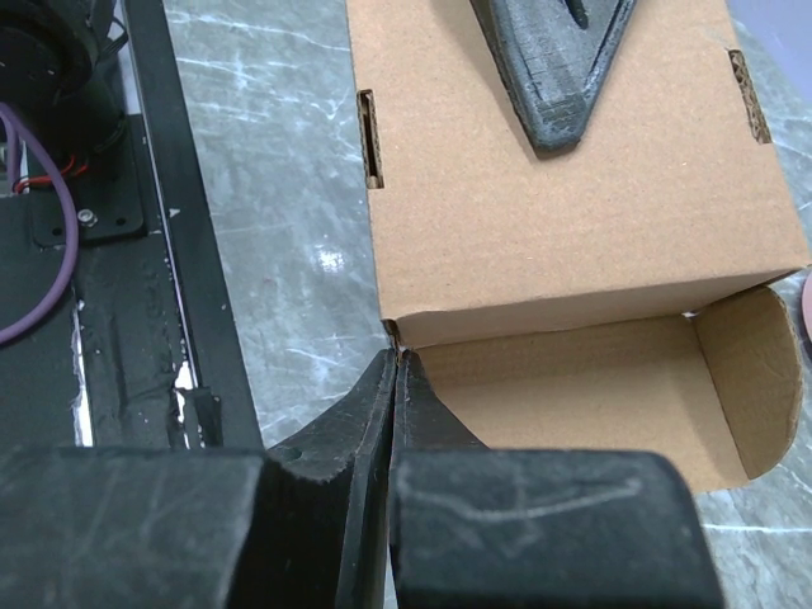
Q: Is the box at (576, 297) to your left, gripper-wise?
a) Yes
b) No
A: b)
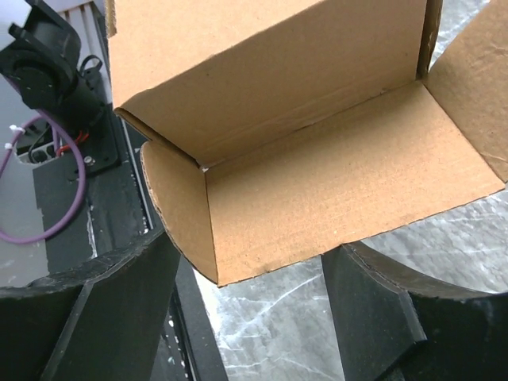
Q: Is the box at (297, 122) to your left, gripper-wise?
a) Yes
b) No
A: b)
